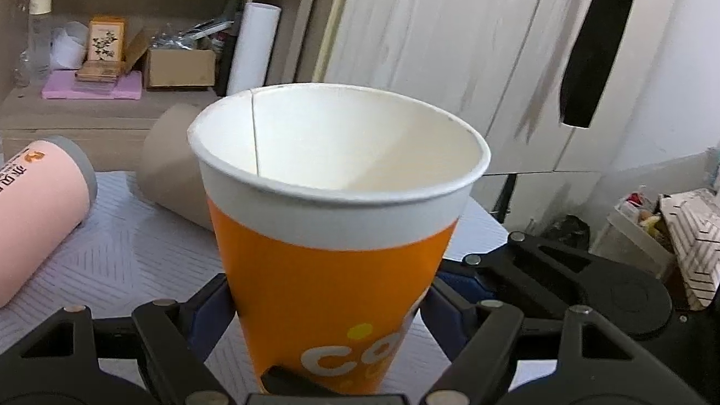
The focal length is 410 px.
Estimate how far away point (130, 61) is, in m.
0.639
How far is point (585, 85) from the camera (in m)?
0.637
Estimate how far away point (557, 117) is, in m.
0.844
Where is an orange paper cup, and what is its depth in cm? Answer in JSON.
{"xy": [378, 216], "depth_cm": 8.2}
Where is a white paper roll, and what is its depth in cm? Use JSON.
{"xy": [259, 23], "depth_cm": 59.7}
